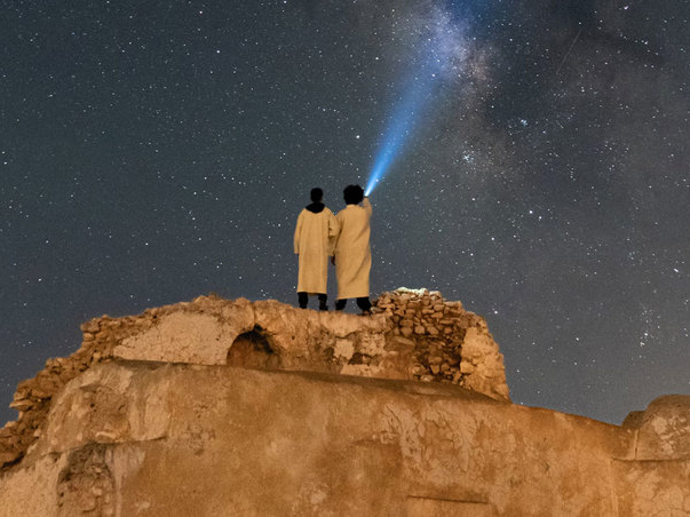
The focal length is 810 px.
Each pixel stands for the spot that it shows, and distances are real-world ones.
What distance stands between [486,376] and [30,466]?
172 inches

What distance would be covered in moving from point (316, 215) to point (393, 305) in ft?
4.97

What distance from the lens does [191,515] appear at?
5427 millimetres

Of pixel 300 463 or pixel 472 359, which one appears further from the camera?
pixel 472 359

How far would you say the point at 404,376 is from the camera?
8.03 m

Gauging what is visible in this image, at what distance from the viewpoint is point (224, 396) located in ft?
19.0

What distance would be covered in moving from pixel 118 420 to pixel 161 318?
1.65 m

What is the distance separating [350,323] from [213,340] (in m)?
1.45

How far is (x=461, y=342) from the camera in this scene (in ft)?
27.1

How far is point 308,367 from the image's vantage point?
25.4ft

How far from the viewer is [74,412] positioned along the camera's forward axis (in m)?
6.35

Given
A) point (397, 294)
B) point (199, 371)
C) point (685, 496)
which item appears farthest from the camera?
point (397, 294)

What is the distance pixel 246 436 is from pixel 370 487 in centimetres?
105

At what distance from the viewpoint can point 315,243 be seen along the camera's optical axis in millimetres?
9115

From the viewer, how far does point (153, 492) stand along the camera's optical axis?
539 centimetres

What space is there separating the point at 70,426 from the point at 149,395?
104 centimetres

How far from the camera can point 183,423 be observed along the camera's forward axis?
5.63 meters

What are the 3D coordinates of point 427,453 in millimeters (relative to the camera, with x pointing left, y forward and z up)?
(-652, 6387, -1546)

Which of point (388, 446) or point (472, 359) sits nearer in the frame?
point (388, 446)

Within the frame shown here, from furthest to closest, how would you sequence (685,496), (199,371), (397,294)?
1. (397,294)
2. (685,496)
3. (199,371)

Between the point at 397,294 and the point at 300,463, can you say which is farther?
the point at 397,294

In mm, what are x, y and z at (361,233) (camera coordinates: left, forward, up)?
(-183, 9205, 280)

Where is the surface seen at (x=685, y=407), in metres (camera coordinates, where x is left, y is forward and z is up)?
(-3.12, 7.40, -1.37)
